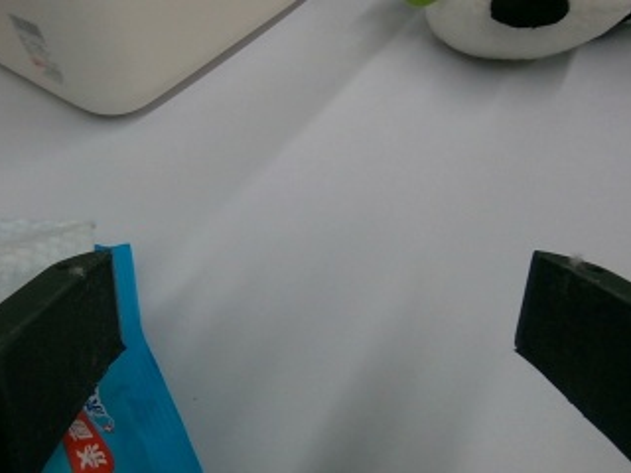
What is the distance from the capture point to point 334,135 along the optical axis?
0.862ft

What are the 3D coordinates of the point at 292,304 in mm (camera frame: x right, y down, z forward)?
(-11, 31, 194)

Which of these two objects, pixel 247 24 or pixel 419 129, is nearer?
pixel 419 129

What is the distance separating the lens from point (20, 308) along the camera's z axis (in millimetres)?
63

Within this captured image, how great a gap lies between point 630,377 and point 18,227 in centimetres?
15.0

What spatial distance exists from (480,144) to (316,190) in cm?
10.6

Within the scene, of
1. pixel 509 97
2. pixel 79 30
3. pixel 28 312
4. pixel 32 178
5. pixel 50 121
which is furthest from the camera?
pixel 509 97

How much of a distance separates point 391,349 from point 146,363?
99 millimetres

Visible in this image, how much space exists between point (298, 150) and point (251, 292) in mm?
98

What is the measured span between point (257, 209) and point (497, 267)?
0.401ft

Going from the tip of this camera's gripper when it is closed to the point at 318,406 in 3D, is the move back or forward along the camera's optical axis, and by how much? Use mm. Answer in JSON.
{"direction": "forward", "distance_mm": 55}

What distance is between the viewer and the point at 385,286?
0.203 metres

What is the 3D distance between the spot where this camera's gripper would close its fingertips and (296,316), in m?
0.082

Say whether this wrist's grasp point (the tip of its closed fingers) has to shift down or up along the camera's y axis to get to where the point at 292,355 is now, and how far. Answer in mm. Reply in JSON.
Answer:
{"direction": "down", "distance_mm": 43}

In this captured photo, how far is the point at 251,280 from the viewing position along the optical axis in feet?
0.654

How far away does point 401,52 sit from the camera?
0.320 meters

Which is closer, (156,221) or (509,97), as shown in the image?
(156,221)

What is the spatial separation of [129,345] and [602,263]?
219 mm

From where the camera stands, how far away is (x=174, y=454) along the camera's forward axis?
0.411 ft

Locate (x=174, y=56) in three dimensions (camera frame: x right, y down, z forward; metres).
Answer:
(-0.087, -0.111, 0.257)

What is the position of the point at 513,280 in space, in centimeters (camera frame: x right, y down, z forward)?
(9.3, 2.1, 21.0)

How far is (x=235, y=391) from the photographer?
16.9 cm

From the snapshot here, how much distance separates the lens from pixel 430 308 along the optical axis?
19.8 cm

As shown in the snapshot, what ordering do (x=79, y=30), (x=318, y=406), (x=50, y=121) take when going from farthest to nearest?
(x=50, y=121) → (x=79, y=30) → (x=318, y=406)

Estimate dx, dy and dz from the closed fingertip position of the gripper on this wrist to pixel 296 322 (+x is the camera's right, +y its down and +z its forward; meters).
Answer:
(-0.009, 0.030, 0.075)

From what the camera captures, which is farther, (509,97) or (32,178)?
(509,97)

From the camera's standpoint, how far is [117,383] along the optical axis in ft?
0.440
